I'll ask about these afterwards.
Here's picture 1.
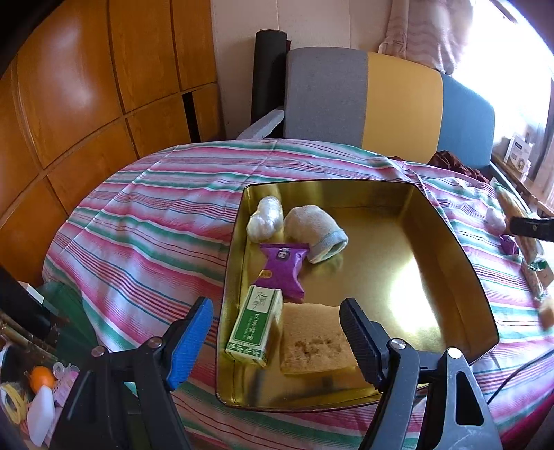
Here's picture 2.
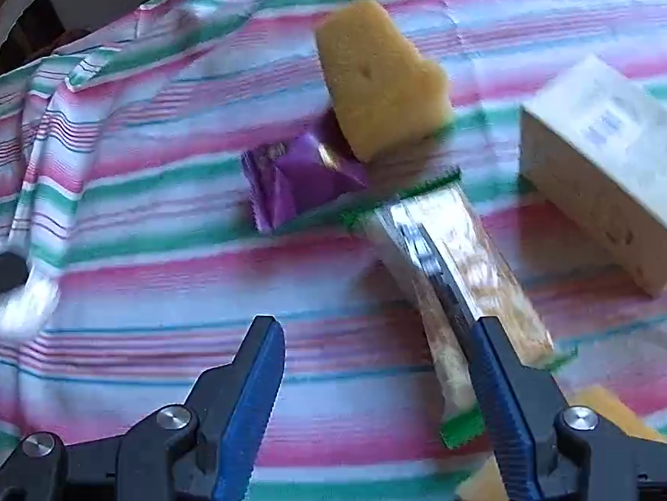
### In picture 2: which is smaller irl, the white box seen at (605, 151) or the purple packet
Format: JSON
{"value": "purple packet"}

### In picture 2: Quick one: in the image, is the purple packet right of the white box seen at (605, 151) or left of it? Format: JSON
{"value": "left"}

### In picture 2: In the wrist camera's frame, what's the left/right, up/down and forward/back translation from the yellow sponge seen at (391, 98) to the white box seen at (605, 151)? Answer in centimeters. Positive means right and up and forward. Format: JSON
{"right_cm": 8.4, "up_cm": -2.7, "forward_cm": -4.4}

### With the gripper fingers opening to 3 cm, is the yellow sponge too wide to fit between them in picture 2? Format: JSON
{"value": true}

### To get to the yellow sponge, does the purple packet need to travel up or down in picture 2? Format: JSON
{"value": "up"}

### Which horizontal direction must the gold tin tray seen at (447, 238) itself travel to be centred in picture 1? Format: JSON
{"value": "left"}

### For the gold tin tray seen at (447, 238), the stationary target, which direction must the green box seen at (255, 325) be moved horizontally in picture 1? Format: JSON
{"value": "right"}

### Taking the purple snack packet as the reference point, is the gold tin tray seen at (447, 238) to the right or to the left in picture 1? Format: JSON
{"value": "right"}

